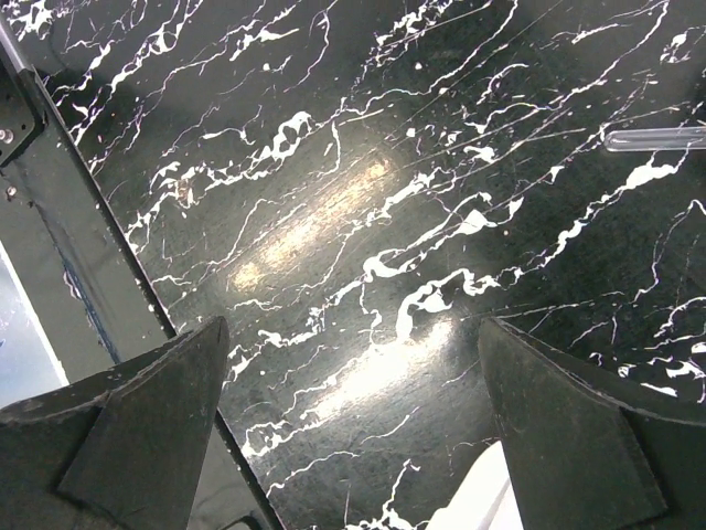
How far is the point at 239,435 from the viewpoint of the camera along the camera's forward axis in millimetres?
353

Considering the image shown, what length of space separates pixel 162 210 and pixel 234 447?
0.213 meters

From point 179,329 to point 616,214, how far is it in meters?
0.346

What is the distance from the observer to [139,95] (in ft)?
1.282

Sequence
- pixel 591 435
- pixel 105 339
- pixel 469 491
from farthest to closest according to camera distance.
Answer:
pixel 105 339 > pixel 469 491 > pixel 591 435

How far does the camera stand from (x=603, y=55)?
0.277m

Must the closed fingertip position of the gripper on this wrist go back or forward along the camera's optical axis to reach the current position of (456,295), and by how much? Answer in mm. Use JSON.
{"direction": "forward", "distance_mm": 154}

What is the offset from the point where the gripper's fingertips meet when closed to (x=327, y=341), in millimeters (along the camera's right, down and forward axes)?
(-21, 36, 182)

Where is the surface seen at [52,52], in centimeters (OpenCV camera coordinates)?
(-30.3, -21.6, 42.5)

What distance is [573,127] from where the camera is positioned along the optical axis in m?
0.282

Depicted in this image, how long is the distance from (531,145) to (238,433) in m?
0.313

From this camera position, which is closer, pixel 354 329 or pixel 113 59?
pixel 354 329

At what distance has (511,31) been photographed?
0.967 feet

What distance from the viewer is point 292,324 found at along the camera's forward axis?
34.0 cm

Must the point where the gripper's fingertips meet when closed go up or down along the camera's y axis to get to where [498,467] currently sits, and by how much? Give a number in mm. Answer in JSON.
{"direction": "down", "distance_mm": 70}

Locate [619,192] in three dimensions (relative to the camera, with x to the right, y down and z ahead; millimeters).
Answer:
(167, -49, 273)

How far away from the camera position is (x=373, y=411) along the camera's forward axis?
319mm

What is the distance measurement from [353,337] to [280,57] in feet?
0.758

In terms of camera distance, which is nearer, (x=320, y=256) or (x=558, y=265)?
(x=558, y=265)

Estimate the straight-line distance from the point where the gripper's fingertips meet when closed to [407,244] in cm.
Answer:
17.3

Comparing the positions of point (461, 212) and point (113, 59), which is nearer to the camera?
point (461, 212)

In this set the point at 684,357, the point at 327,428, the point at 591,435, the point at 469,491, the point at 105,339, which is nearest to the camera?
the point at 591,435

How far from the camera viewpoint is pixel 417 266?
0.311 metres

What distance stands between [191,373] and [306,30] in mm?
315

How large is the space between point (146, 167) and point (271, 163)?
0.418 ft

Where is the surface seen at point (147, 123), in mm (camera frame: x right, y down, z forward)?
(-190, -133, 388)

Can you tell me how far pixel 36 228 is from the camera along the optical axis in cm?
42.1
